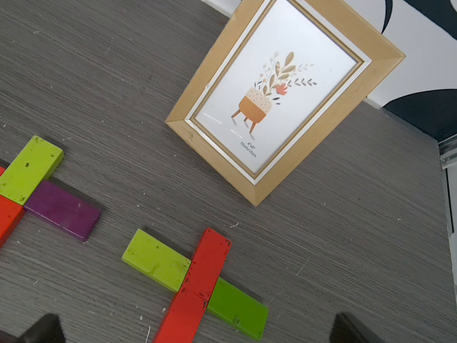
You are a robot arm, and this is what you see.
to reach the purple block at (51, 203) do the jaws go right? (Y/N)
N.
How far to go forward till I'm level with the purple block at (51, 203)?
5.8in or so.
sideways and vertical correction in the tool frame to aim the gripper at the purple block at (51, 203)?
You'd move 5.4in left and 2.1in down.
